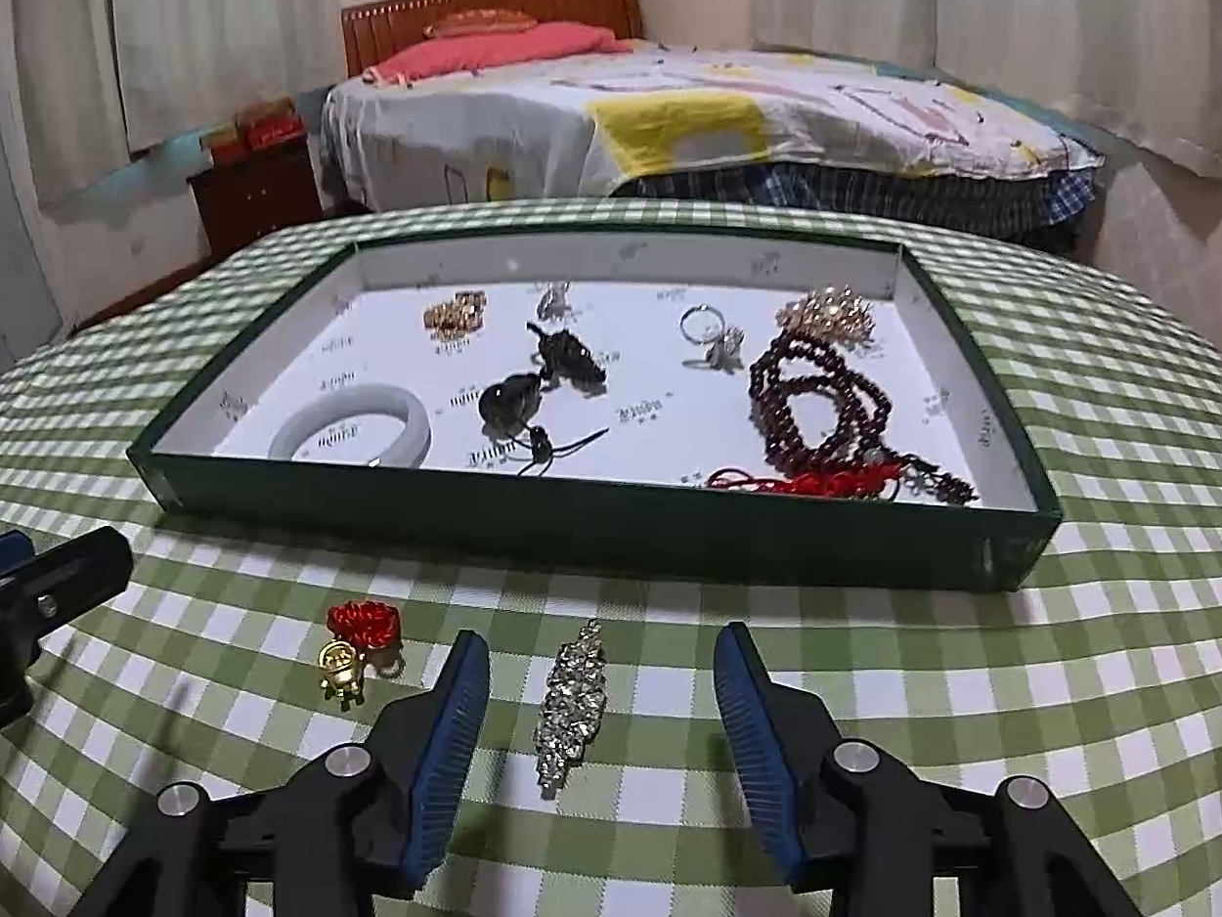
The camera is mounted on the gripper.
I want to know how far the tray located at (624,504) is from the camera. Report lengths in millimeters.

154 mm

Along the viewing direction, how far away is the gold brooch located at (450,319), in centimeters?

30 cm

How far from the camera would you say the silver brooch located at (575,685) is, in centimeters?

15 cm

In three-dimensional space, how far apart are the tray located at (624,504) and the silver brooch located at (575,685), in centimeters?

5 cm

